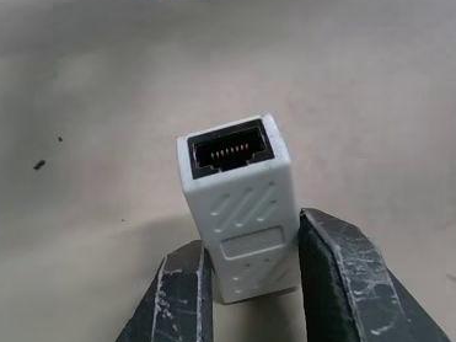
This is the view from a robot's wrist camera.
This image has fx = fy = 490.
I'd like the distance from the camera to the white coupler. Roughly 0.090 meters from the viewpoint.
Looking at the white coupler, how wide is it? Something like 0.018 meters.
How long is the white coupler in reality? Around 0.036 meters long.
